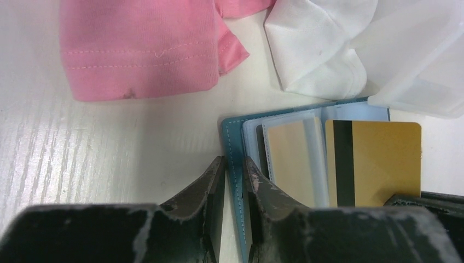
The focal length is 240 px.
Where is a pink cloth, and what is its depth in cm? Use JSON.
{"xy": [147, 49], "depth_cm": 9.8}
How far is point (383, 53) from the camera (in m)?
0.18
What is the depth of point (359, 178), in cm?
15.5
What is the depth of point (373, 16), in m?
0.18
